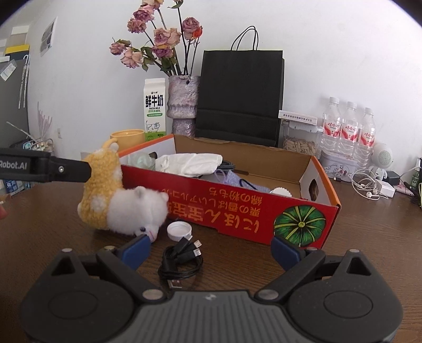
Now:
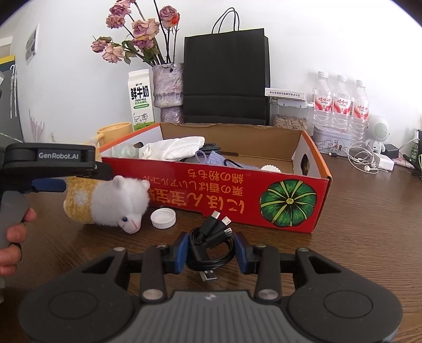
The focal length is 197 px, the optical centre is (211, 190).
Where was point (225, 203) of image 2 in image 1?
[241, 222]
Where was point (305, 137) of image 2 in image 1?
[315, 163]
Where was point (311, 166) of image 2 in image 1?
[320, 192]
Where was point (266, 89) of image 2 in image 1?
[280, 111]
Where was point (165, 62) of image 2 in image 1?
[182, 73]
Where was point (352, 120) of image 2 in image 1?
[358, 147]
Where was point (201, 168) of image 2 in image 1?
[223, 188]
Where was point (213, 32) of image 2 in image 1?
[232, 48]
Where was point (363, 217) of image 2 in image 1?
[364, 242]
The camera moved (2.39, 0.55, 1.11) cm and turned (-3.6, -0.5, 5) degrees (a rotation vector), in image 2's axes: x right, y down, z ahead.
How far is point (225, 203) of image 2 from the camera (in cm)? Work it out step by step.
Match in image 1: (241, 222)
Lens distortion: small
Without the rotation = (241, 222) rotated by (3.6, 0.5, -5) degrees = (245, 207)
Parallax in x = 245 - 225 = 20 px
Pixels from centre = 245 - 211 = 34 px
Depth = (focal length * move right - pixels from centre * move ahead) / parallax = (197 * 2.39 - 34 * 1.11) / 20 = (470.83 - 37.74) / 20 = 433.09 / 20 = 21.7 cm
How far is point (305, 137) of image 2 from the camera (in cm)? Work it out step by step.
Match in image 1: (315, 163)
Lens distortion: too large to triangulate
Estimated depth ~ 31.3 cm
